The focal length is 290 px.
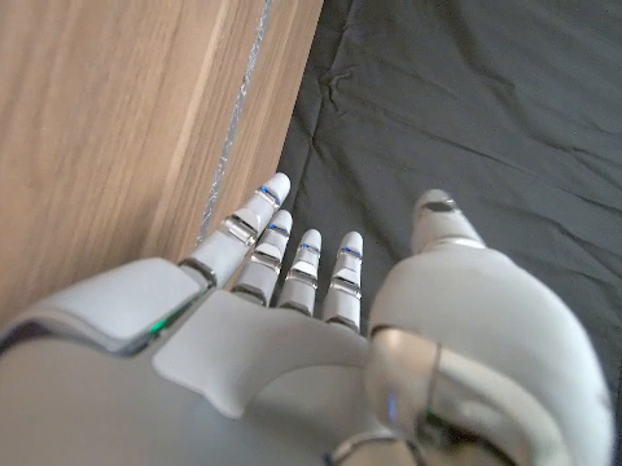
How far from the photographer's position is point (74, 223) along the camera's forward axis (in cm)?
14.0

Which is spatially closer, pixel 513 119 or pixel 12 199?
pixel 12 199

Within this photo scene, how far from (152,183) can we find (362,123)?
49.1cm

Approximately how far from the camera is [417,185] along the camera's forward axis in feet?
1.934

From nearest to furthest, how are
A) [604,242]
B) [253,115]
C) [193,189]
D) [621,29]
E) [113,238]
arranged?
[113,238], [193,189], [253,115], [604,242], [621,29]

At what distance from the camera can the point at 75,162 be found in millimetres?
132

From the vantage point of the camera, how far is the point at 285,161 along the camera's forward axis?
572 millimetres

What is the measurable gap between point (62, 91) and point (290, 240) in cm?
44.0

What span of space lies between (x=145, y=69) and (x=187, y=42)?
0.148ft

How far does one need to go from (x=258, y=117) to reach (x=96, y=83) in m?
0.256

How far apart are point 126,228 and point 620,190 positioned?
0.930 metres

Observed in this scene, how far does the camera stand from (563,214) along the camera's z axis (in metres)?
0.610

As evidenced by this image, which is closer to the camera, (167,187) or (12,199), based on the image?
(12,199)

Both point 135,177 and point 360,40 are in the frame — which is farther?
point 360,40

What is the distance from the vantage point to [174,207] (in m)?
0.228

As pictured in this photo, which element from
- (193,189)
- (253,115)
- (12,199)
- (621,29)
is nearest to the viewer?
(12,199)

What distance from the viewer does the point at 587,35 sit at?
0.682 m

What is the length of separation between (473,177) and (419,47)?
292 millimetres

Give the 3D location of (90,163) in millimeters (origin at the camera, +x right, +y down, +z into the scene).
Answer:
(-104, -30, 140)

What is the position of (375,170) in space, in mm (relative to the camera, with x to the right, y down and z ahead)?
(131, -118, 586)

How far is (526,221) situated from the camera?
23.60 inches

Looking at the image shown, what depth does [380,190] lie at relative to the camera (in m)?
0.581

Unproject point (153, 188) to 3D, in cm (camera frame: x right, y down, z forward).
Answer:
(-10.4, -2.7, 19.5)
